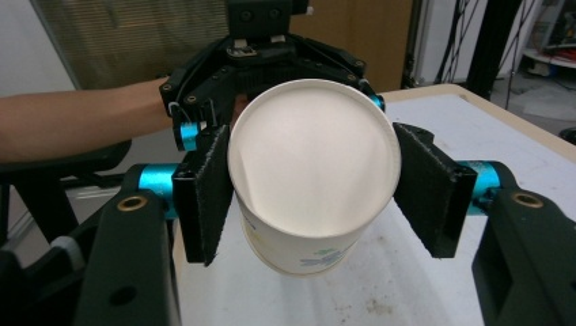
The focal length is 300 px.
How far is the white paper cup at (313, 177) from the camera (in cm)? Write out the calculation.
Real size: about 5.3 cm
Opposite edges: (238, 120), (369, 221)
Size in pixels = sqrt((369 - 238)^2 + (221 - 120)^2) = 165 px
Distance = focal length * real size / size in pixels = 300 * 5.3 / 165 = 9.6 cm
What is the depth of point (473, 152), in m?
0.425
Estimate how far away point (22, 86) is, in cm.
187.5
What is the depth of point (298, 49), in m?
0.216
